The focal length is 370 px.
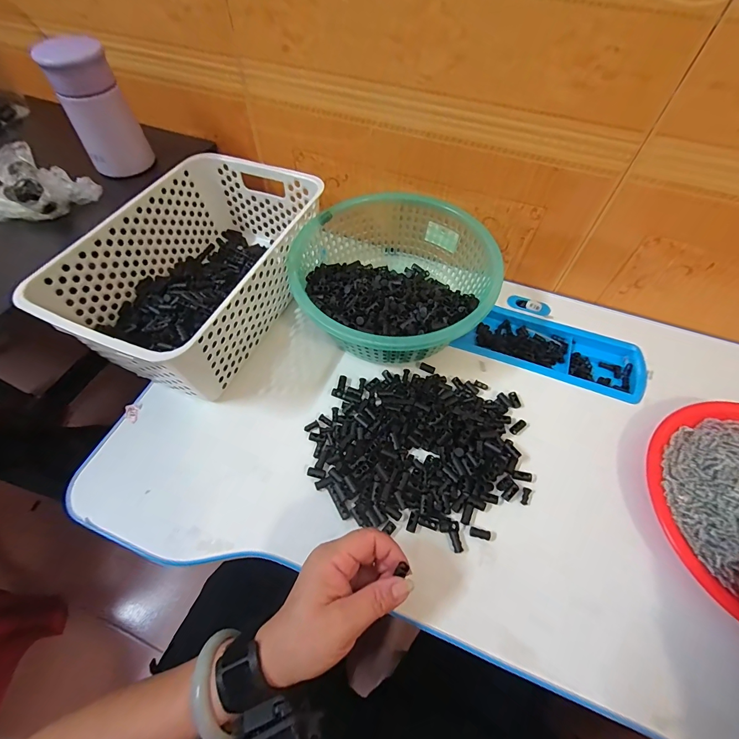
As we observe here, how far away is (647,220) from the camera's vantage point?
40.8cm

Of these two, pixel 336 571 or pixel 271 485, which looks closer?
pixel 336 571

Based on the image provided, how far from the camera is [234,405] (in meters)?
0.41

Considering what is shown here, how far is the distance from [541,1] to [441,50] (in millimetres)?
91

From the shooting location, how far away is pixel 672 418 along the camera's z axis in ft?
1.29

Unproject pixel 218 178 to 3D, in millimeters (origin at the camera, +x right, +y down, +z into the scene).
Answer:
(-215, -270, 523)

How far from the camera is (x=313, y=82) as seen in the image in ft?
1.42

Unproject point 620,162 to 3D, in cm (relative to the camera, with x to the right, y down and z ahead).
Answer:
(25.7, -21.1, 37.6)

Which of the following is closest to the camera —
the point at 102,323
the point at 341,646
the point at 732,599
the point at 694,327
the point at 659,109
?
the point at 341,646

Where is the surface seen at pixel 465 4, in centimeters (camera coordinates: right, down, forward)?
(8.7, -33.0, 33.3)

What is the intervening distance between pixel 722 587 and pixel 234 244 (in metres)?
0.67

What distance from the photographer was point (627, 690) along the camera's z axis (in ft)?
0.96

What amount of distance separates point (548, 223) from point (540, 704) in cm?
55.2

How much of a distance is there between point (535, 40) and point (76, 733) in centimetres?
68.7

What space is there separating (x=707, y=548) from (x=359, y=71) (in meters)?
0.58

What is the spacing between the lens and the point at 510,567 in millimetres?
336

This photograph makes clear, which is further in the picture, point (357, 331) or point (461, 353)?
point (461, 353)

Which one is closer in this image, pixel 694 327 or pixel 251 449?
pixel 251 449

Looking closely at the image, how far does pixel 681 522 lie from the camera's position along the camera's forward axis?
33.7 centimetres

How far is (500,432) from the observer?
0.39 m

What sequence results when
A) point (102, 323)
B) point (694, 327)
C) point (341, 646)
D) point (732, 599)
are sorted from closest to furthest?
point (341, 646)
point (732, 599)
point (102, 323)
point (694, 327)

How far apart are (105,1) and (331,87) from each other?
31.4cm

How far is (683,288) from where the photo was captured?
0.45 m
